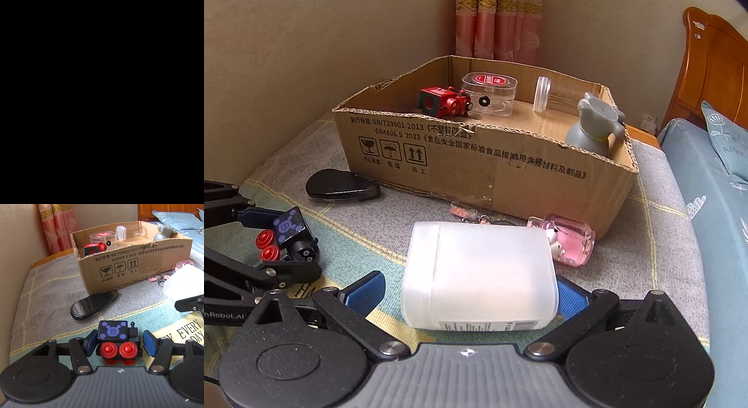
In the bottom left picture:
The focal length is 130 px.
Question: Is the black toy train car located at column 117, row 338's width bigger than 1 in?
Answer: Yes.

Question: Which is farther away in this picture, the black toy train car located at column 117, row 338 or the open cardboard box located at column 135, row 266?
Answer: It would be the open cardboard box.

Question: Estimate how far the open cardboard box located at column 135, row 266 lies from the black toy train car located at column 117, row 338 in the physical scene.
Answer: Somewhere around 135 mm.

